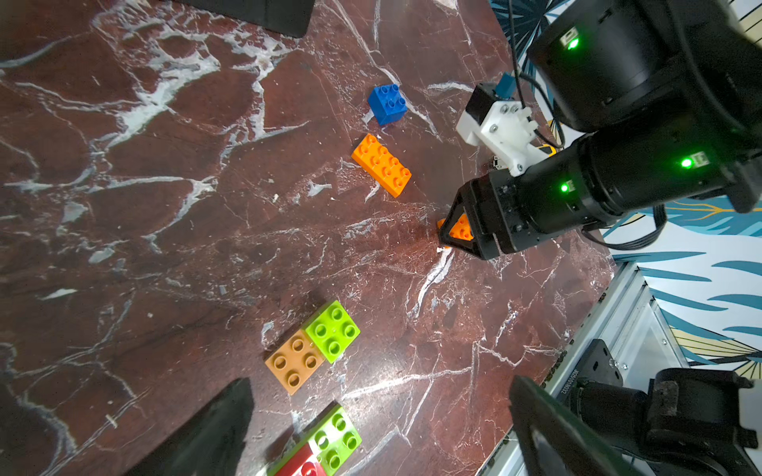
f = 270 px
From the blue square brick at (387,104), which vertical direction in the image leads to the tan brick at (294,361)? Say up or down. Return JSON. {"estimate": "down"}
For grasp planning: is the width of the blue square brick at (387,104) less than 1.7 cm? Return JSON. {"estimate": false}
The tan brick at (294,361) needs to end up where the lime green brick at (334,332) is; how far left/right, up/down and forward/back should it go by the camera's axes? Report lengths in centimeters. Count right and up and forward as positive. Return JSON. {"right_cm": 3.1, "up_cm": 2.2, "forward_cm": -0.1}
